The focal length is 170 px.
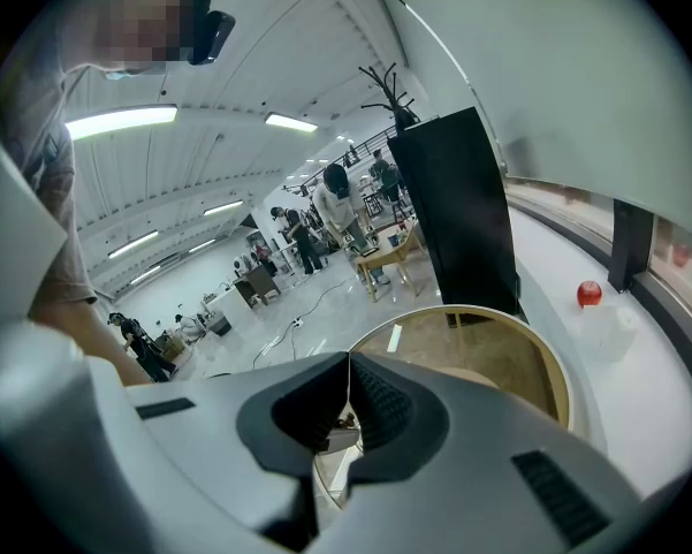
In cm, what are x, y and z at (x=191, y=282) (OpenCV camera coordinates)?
(-440.9, 20.2, 409.4)

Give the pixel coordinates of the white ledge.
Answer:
(643,369)

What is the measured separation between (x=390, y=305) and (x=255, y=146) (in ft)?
12.140

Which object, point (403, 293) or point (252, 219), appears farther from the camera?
point (252, 219)

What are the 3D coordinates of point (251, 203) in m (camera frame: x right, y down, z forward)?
(-2.727, -2.091, 4.451)

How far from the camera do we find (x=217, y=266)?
4.517 meters

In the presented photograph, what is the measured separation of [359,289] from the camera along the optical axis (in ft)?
6.795

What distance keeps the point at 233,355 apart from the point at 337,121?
4.881 m

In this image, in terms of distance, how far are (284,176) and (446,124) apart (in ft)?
15.635

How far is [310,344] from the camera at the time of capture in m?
1.554

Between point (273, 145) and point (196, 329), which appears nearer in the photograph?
point (273, 145)

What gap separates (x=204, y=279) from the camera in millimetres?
4320

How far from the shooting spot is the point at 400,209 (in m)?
2.855

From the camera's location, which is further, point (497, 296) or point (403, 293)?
point (403, 293)

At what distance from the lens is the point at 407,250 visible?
1380 millimetres

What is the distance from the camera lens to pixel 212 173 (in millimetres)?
2695

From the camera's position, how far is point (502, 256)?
636 mm

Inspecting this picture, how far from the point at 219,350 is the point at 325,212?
292.0 centimetres
